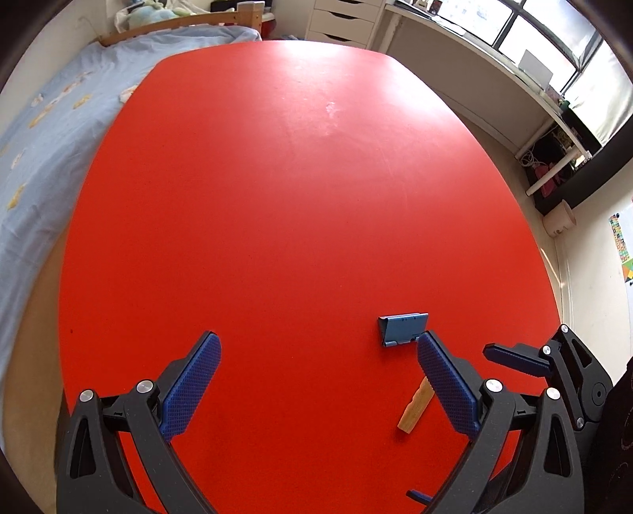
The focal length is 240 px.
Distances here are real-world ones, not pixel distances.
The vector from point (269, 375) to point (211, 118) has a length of 24.5 centimeters.
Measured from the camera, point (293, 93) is 24.0 centimeters away.
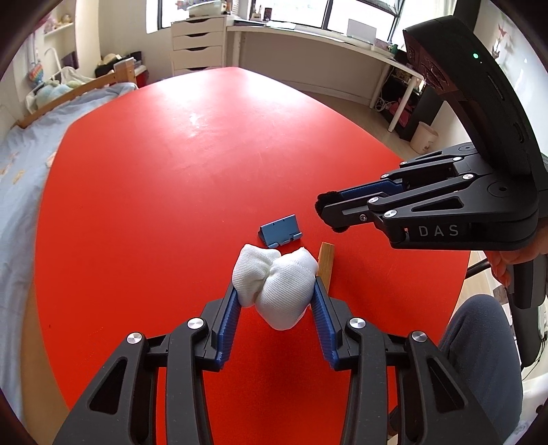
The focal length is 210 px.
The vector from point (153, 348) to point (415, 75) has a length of 179.7 centimeters.
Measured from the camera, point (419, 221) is 7.7 centimeters away.
